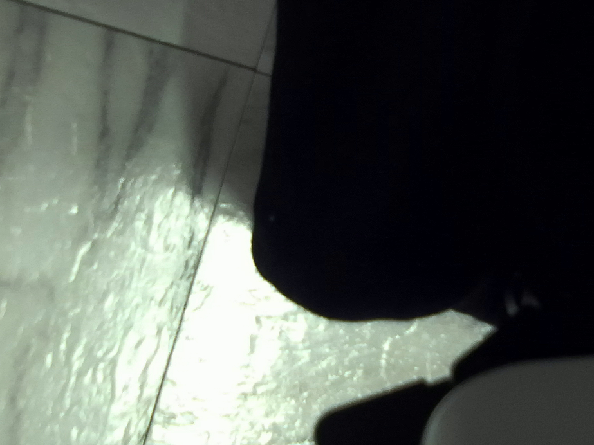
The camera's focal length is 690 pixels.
How far is point [253, 273] from me, looking through this camera?
Options: 11.4 inches | 6.7 inches
Answer:
6.7 inches
From where this photo was taken, how far away is point [327, 443]?
Options: 6.7 inches | 3.8 inches
Answer:
3.8 inches
Which of point [43, 186] and point [333, 382] is at the greater distance from the camera?
Options: point [333, 382] | point [43, 186]
Answer:
point [333, 382]
Depth estimate for point [325, 341], please.
Options: 7.3 inches | 15.8 inches | 3.4 inches | 1.6 inches
Answer:
7.3 inches
